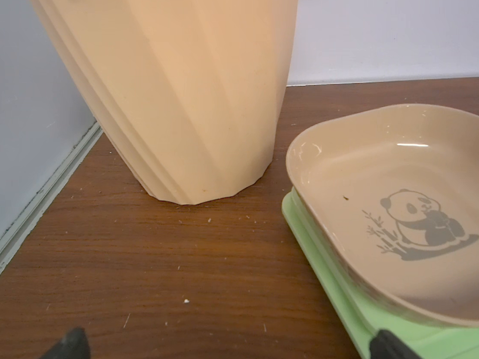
the beige rounded-square tray at (439, 212) depth along approach from the jaw tips: 9.3 cm.
